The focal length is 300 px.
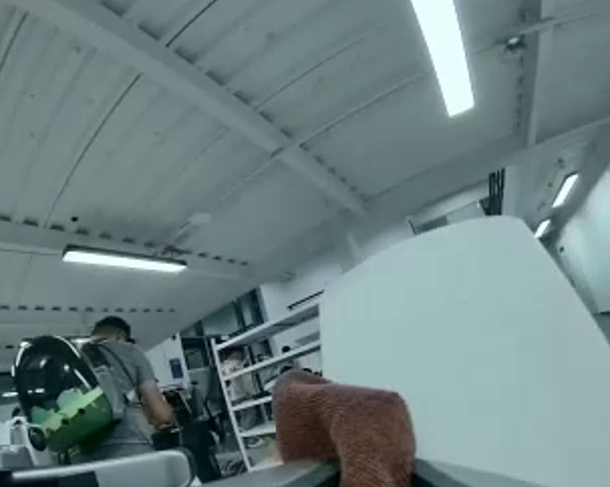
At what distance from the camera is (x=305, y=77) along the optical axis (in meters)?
2.051

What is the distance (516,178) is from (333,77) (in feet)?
10.486

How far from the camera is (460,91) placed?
1.745m

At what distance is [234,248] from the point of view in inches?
158.49

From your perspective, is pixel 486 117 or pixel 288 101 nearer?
pixel 288 101

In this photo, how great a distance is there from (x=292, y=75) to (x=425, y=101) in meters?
1.143

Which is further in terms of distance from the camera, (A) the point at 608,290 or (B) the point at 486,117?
(A) the point at 608,290

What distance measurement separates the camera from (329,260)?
5492mm

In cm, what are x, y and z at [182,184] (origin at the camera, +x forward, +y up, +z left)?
(272.7, 53.4, 107.6)

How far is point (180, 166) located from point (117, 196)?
63.3 centimetres

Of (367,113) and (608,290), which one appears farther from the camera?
(608,290)

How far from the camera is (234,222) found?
3.498 m

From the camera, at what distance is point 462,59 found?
152.0 centimetres

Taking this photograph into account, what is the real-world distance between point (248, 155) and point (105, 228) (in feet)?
5.166

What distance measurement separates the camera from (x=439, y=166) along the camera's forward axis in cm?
327.9

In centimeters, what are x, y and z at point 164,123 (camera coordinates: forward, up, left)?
(211.4, 84.4, 98.6)

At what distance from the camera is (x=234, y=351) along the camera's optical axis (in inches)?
161.58

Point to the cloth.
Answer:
[361, 467]
